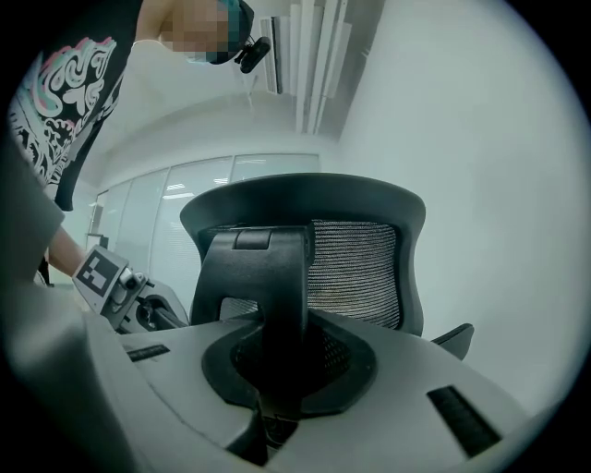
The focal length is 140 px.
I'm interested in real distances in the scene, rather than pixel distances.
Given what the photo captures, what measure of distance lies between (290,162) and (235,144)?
80.0cm

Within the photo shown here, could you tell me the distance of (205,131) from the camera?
5.282 feet

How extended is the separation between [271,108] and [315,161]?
1.184 meters

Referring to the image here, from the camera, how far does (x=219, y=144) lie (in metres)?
1.571

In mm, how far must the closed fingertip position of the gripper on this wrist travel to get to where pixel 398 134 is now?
972

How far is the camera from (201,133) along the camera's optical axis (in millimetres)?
1607

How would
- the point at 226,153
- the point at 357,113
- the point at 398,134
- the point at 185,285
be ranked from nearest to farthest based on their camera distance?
the point at 398,134 < the point at 357,113 < the point at 185,285 < the point at 226,153

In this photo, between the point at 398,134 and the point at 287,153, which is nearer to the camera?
the point at 398,134

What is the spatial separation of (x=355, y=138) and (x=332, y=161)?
445mm

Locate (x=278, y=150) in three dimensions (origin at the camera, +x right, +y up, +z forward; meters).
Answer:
(-0.217, 1.051, 1.554)

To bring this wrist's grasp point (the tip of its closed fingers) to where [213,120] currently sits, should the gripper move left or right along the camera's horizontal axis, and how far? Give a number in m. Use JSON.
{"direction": "left", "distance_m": 1.291}

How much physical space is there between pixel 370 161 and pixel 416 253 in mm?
753

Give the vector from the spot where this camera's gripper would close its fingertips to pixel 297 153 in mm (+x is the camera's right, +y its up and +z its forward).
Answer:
(28, 1042, 1440)

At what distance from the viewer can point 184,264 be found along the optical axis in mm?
1318

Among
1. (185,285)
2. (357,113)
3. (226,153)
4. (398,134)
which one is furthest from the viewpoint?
(226,153)

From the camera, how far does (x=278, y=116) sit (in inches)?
64.37

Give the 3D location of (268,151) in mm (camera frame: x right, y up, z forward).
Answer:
(-342, 1043, 1551)

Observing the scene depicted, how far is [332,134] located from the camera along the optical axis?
1600 mm

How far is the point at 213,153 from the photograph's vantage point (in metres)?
1.549

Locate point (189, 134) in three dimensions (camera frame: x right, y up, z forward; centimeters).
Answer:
(-169.4, 161.5, 161.0)

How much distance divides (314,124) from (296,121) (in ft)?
0.720

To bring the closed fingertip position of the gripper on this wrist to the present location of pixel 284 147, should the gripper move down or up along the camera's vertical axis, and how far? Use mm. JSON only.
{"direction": "up", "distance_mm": 1148}

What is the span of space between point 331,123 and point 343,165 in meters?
0.797

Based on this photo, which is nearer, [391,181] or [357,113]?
[391,181]

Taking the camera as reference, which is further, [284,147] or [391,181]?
[284,147]

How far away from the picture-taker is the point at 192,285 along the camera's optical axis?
1285 mm

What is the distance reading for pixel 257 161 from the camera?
5.036 feet
